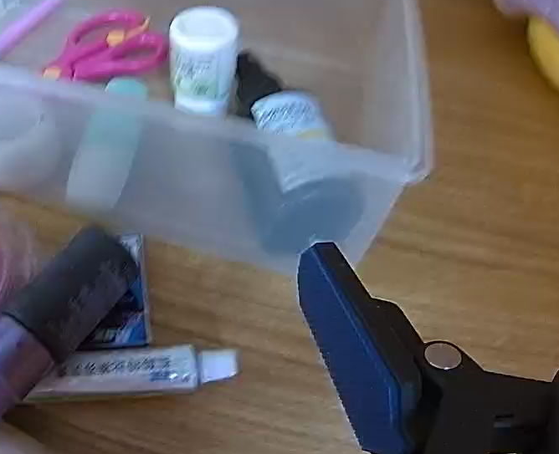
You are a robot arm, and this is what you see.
Compute the norm of the vector from the white bottle at <204, 60> to the purple tube at <33, 336>. (Unit: millimeters) 127 mm or so.
Range to the purple tube at <33, 336> in millimeters? It's about 138 mm away.
What's the spatial distance between the mint tube at <104, 152> and the point at <341, 208> in millimeters? Approximately 79 mm.
From where this photo was taken, how far away is the mint tube at <104, 152> in millimeters? The camera is 162 mm from the mint tube at <104, 152>.
Depth estimate for the white tube at <141, 374>, please. (Unit: millimeters) 156 mm, roughly.
Depth to the white bottle at <204, 60>, please. (Unit: millimeters) About 202 mm.
Let me know the depth of the point at <341, 208>. (Unit: millimeters) Roughly 163 mm.
Would the point at <363, 173> be more than 80 mm from the camera in this shot? Yep
